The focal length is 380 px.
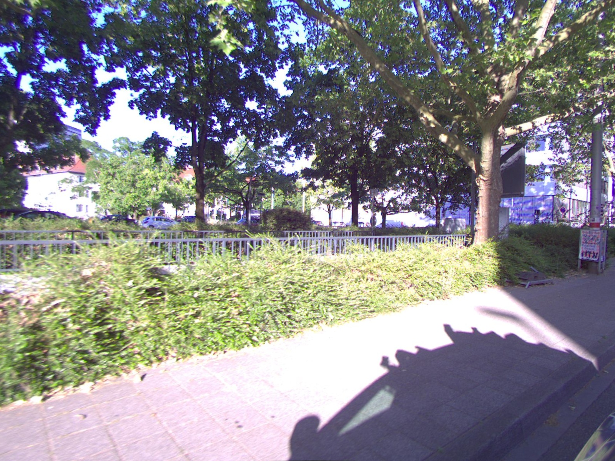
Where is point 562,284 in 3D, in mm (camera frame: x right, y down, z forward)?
(5692, 1160, 8414)

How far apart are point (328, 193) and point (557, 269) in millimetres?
35160

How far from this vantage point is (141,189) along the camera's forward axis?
2181 inches

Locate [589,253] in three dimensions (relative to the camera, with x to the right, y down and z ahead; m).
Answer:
(8.31, 0.64, 11.05)

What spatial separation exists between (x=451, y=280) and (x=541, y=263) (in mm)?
4350

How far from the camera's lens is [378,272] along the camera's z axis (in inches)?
239

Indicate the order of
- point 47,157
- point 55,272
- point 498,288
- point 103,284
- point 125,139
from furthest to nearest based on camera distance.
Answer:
point 125,139
point 47,157
point 498,288
point 103,284
point 55,272

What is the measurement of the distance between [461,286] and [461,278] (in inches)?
7.2

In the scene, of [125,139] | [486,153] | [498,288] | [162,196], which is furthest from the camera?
[125,139]

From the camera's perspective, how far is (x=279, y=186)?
28846mm

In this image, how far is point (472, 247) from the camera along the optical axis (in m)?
8.79

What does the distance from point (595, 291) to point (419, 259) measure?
12.3 feet

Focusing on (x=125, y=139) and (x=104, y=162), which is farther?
(x=125, y=139)

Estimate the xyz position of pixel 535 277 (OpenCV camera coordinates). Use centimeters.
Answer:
(500, 99, 828)

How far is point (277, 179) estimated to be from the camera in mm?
27659

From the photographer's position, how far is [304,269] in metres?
5.29

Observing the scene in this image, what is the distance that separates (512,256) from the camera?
28.9ft

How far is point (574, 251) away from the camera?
37.3 ft

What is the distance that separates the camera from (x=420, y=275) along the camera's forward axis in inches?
257

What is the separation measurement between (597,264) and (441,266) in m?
7.34

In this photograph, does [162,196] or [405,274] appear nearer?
[405,274]

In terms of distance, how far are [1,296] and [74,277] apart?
670mm

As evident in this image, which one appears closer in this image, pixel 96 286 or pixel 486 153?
pixel 96 286
